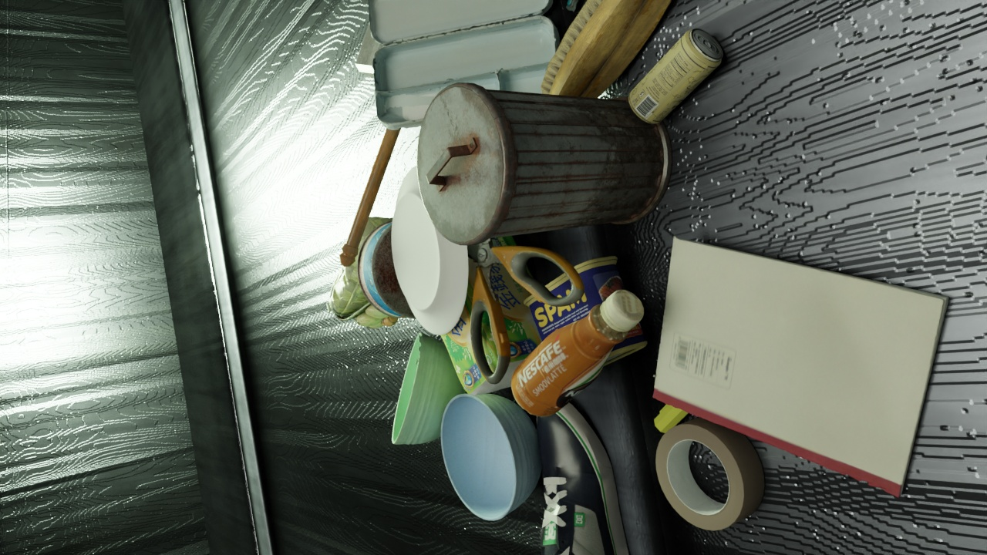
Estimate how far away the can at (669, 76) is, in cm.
60.2
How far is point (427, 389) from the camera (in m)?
0.898
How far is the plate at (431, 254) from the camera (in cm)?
78.0
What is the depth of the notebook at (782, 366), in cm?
55.7
